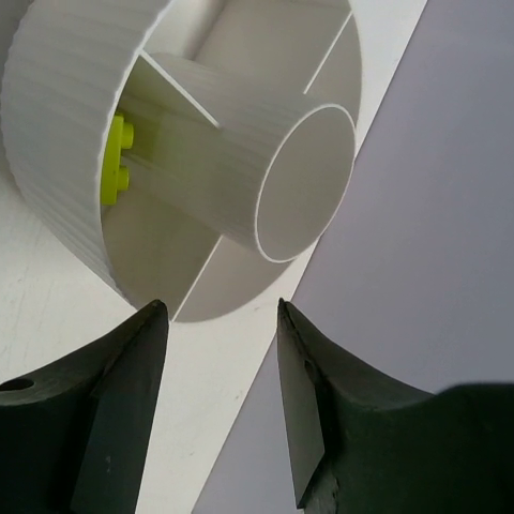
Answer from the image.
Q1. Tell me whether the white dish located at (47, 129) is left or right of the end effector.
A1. That's left.

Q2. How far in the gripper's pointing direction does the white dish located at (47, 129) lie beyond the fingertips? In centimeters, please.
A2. 3.3 centimeters.

